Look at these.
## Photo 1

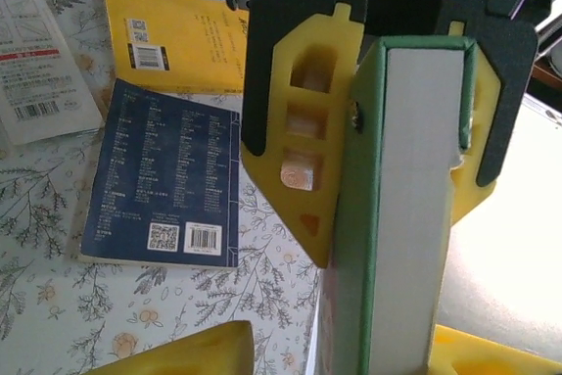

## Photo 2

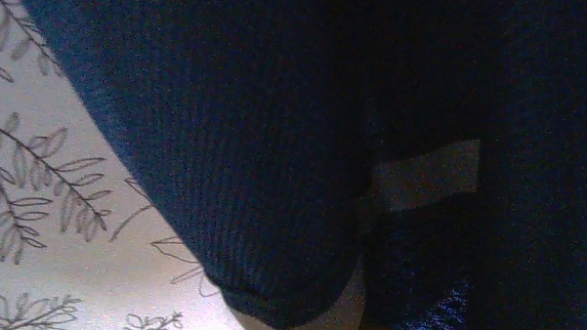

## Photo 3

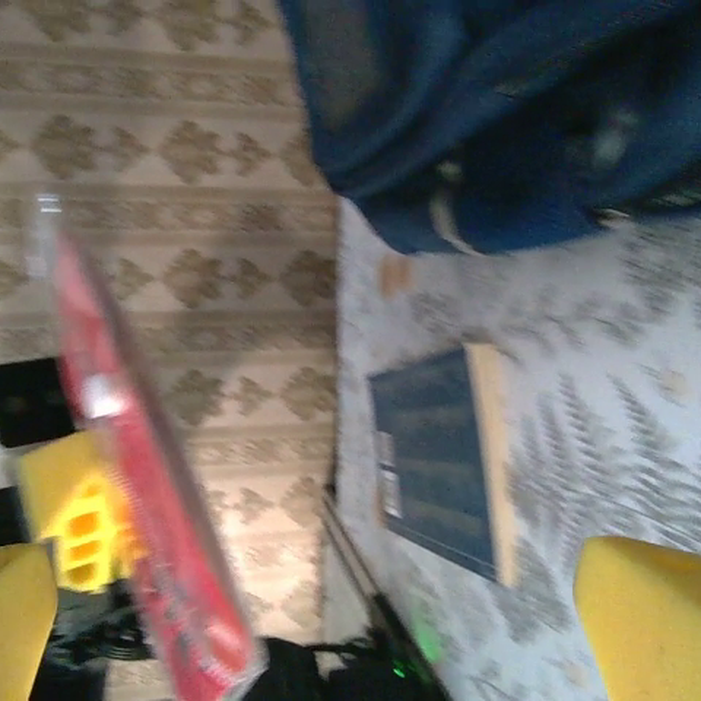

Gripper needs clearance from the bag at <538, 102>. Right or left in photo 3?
left

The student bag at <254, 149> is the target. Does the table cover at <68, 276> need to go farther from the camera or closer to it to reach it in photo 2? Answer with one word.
closer

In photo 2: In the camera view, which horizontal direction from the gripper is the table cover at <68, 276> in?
left

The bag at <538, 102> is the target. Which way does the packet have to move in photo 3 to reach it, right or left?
right

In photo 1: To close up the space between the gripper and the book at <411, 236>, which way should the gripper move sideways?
right

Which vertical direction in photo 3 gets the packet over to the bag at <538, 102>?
up

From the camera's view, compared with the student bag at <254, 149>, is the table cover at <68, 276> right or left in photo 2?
left

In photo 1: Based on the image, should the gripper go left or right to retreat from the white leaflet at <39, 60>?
right

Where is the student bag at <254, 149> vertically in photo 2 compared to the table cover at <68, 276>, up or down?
up

